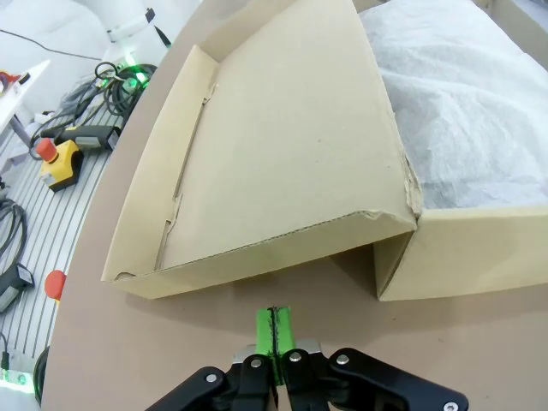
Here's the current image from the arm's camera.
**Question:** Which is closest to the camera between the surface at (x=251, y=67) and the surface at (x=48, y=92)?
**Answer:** The surface at (x=251, y=67)

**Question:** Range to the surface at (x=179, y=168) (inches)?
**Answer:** 11.8 inches

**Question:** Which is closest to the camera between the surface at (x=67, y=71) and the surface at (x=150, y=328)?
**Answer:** The surface at (x=150, y=328)

